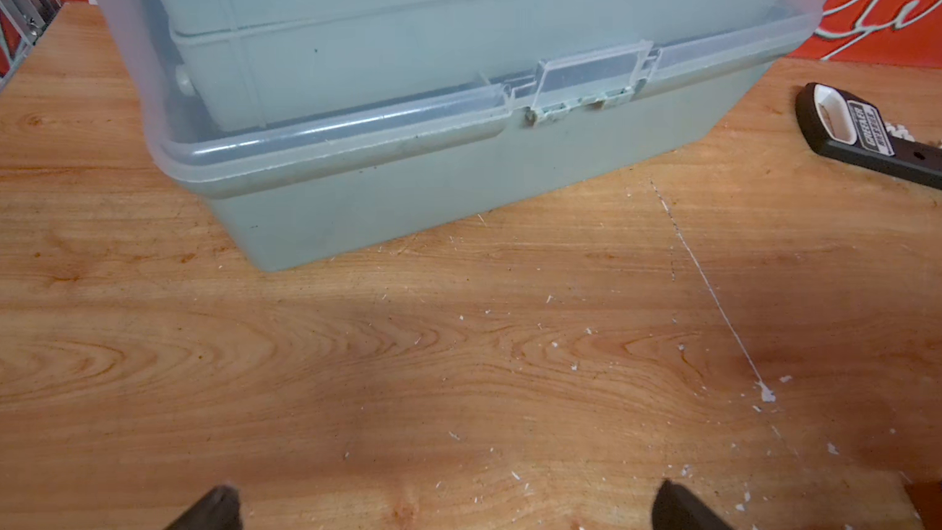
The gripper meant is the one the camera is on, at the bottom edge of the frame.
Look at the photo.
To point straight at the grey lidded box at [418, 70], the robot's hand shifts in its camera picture up.
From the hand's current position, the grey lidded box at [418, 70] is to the left.
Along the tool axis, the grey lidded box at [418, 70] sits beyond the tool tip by 155 mm.
